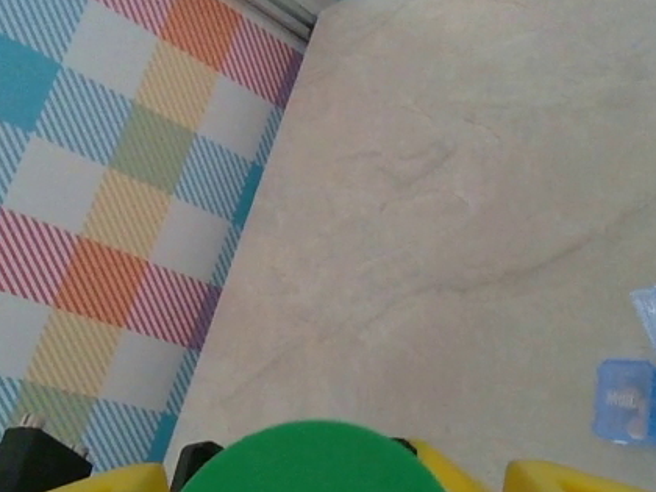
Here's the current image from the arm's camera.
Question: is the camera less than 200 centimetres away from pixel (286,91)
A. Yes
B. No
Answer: A

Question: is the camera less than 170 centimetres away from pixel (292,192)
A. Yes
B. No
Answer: A

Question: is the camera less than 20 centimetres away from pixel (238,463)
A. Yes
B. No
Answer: A

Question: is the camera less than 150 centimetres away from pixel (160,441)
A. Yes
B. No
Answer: A

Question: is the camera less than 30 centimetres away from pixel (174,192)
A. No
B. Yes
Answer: A

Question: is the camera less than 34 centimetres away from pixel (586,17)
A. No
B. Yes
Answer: A

